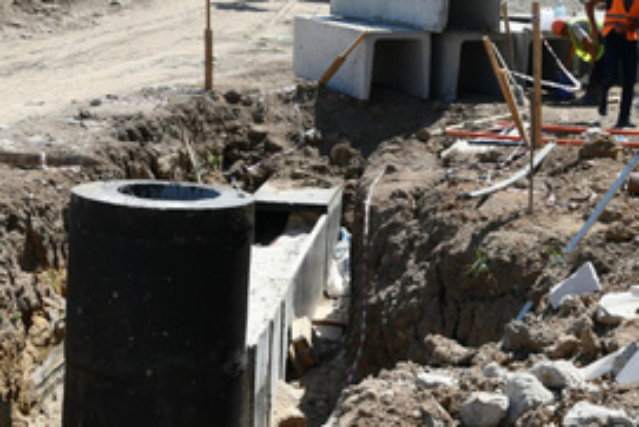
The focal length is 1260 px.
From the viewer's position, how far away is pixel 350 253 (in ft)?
41.1

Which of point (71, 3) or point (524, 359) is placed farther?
point (71, 3)

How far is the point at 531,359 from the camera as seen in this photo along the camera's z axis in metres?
6.49

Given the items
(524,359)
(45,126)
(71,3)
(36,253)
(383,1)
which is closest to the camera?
(524,359)

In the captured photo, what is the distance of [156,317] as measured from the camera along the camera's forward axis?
7183 mm

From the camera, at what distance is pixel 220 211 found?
7.15 m

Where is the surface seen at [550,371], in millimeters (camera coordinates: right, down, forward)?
(1071, 730, 5843)

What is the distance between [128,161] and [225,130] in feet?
9.20

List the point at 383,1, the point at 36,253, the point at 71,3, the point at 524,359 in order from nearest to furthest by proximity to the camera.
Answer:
the point at 524,359 < the point at 36,253 < the point at 383,1 < the point at 71,3

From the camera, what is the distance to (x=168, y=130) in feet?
41.3

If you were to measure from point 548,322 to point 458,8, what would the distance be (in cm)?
880

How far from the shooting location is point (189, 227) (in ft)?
23.2

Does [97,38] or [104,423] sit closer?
[104,423]

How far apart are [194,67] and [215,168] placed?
14.4 ft

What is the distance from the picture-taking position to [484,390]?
6.04m

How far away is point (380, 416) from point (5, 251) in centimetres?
331

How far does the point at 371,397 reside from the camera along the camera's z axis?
635 cm

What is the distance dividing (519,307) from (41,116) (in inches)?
231

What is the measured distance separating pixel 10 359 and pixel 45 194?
74.0 inches

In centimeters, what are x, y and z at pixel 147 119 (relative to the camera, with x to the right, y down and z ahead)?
(-169, -93, 1240)

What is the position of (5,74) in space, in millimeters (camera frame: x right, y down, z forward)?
(-4022, -1789, 16174)

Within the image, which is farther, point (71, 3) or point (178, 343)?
point (71, 3)

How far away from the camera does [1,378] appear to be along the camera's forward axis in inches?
297
